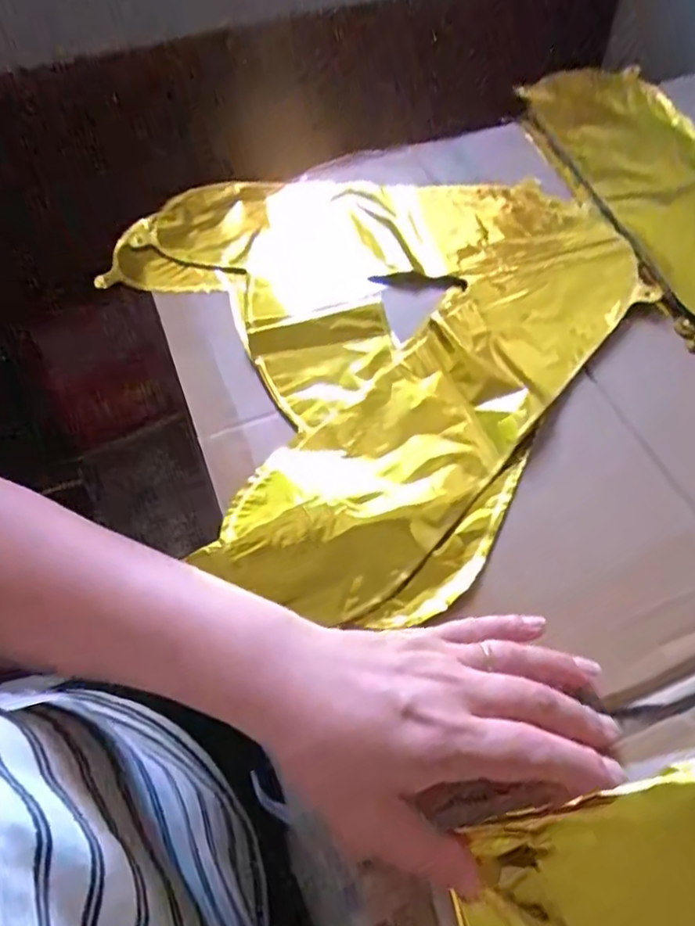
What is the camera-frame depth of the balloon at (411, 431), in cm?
43.2
